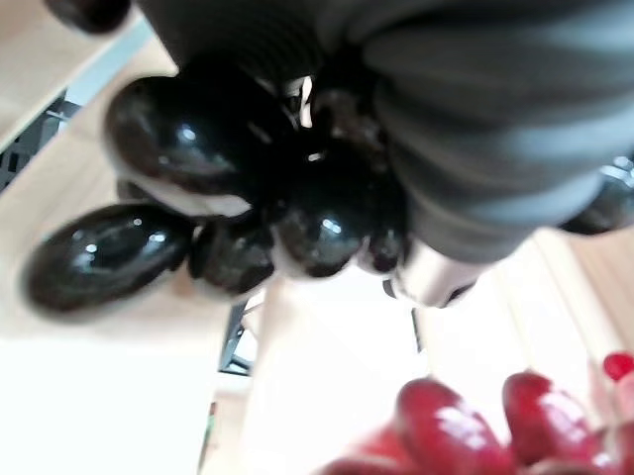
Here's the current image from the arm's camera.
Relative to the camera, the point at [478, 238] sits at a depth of 0.065 m.
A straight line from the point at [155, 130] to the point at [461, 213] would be 0.062 m long.
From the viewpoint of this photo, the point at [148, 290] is 0.079 m away.
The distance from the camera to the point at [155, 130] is 0.060 m.
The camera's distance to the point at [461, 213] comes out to 0.061 m.
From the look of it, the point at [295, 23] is 0.060 m from the camera.
